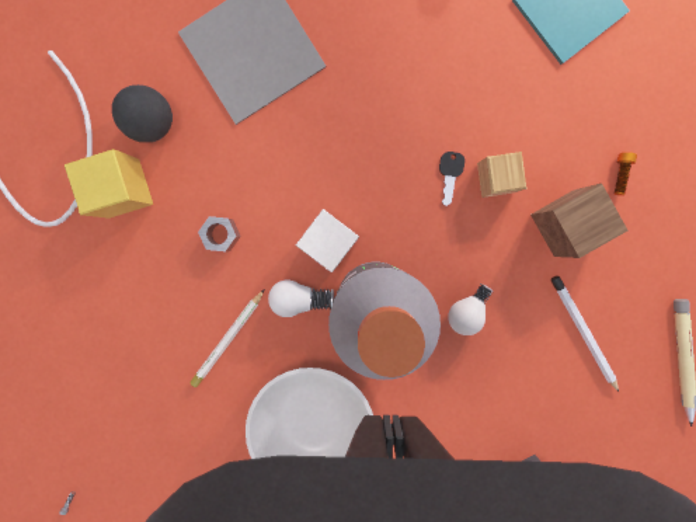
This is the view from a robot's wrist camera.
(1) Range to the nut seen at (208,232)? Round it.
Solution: It's 33 centimetres away.
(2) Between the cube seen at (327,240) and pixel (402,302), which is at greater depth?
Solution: The cube seen at (327,240).
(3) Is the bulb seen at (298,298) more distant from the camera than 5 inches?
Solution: Yes.
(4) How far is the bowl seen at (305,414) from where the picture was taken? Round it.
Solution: That's 34 centimetres.
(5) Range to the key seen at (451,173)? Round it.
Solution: 33 centimetres, roughly.
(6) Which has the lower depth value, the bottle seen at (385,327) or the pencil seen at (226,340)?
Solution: Looks like the bottle.
